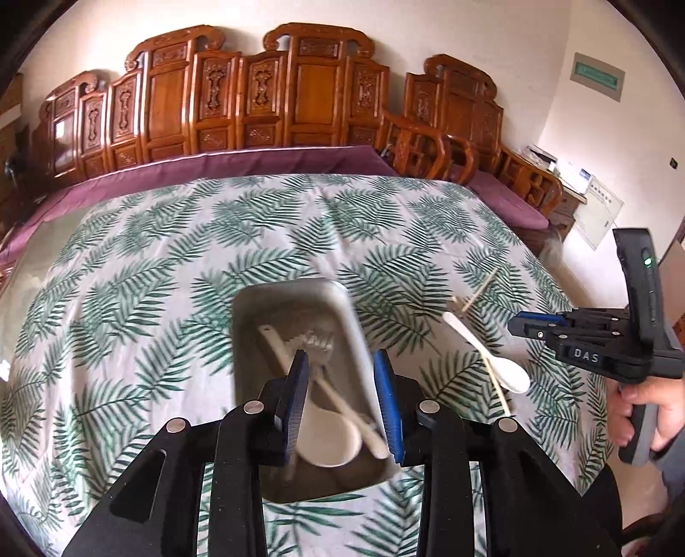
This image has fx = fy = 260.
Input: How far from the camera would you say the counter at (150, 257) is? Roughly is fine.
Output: 340 mm, roughly.
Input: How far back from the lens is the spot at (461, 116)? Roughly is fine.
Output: Close to 1135 mm.
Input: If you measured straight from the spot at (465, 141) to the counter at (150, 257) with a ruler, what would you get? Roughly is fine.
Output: Roughly 976 mm.
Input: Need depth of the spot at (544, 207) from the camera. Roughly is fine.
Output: Somewhere near 1041 mm.
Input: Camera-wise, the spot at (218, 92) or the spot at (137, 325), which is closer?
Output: Going with the spot at (137, 325).
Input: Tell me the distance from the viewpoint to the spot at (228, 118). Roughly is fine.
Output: That's 912 mm.
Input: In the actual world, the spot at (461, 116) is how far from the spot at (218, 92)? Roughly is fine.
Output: Close to 1267 mm.
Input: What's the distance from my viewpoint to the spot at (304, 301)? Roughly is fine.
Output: That's 297 mm.
